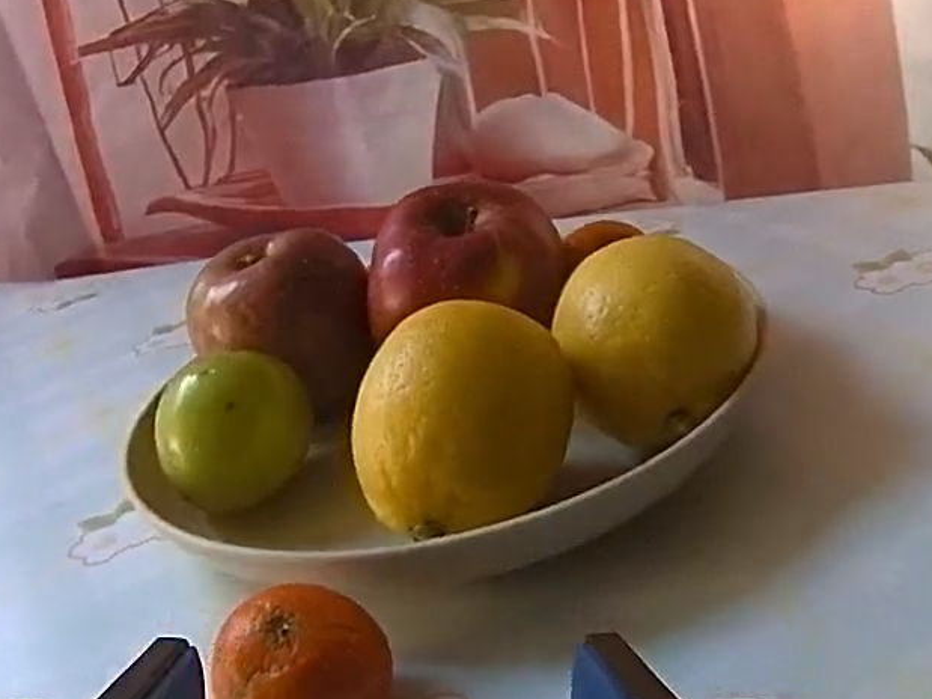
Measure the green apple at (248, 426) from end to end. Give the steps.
Real size ≈ 4.6 cm
Edge pixels: (155, 450), (311, 411)
Size in pixels = sqrt((311 - 155)^2 + (450 - 411)^2) = 161 px
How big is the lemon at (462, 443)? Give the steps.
Real size ≈ 5.6 cm
Edge pixels: (462, 300), (462, 531)
Size in pixels = 531 - 300 = 231 px
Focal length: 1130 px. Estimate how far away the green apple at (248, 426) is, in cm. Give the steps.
Depth = focal length * real size / size in pixels = 1130 * 4.6 / 161 = 32.3 cm
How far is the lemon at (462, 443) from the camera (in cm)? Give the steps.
Depth = focal length * real size / size in pixels = 1130 * 5.6 / 231 = 27.4 cm
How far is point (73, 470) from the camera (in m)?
0.399
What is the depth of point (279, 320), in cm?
34.3
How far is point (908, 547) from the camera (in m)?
0.239
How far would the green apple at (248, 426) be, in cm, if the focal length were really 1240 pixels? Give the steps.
Depth = focal length * real size / size in pixels = 1240 * 4.6 / 161 = 35.4 cm
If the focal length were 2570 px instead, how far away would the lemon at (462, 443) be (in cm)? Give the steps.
Depth = focal length * real size / size in pixels = 2570 * 5.6 / 231 = 62.3 cm
